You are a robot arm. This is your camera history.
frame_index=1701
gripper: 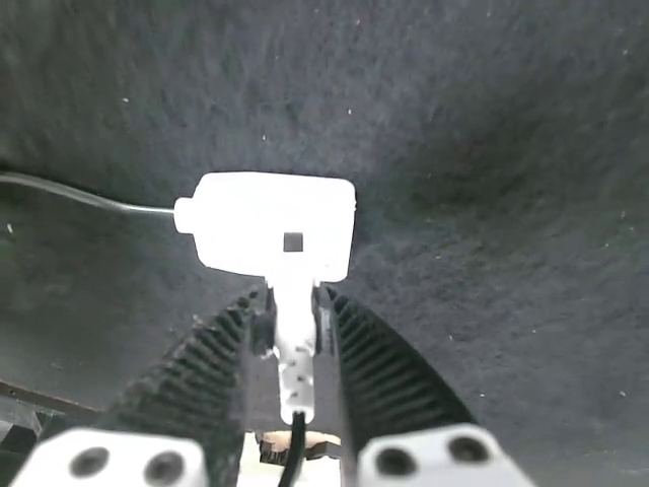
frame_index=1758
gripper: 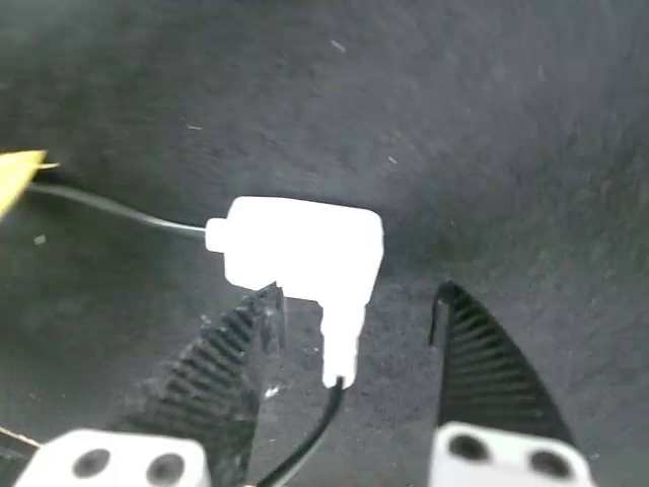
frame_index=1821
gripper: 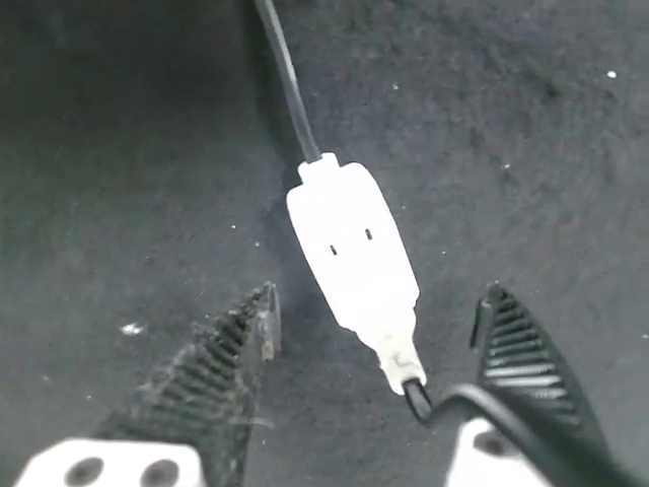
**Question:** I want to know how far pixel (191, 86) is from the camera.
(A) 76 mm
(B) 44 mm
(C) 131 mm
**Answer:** (C) 131 mm

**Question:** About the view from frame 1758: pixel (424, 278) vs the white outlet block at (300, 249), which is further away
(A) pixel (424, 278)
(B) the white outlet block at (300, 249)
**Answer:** (A) pixel (424, 278)

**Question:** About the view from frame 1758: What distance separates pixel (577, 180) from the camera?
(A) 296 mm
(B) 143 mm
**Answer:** (B) 143 mm

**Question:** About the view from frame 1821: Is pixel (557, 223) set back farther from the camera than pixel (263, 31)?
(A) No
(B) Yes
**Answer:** (B) Yes

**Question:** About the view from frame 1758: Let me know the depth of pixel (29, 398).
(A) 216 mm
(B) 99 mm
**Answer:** (A) 216 mm

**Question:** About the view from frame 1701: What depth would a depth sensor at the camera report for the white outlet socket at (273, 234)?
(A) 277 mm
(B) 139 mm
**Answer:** (B) 139 mm

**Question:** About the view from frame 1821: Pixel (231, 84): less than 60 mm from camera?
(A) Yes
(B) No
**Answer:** (B) No

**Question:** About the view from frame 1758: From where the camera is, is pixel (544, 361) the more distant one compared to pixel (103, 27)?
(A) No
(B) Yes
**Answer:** (B) Yes

